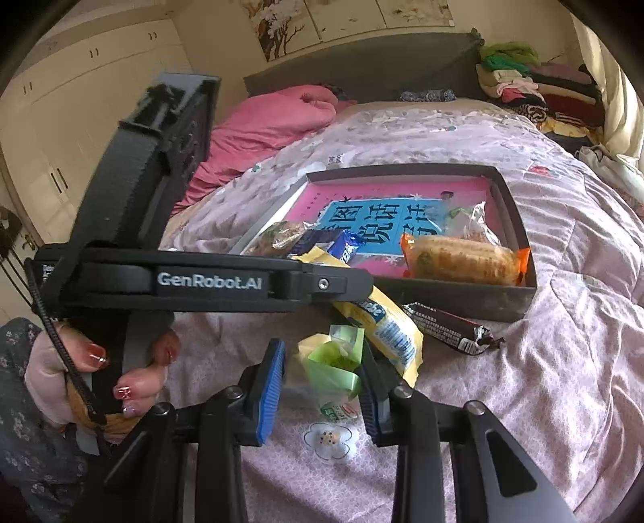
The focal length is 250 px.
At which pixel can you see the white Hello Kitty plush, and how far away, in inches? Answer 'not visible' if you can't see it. not visible
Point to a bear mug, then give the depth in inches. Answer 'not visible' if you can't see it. not visible
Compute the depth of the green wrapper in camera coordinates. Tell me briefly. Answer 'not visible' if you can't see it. Around 4.5 inches.
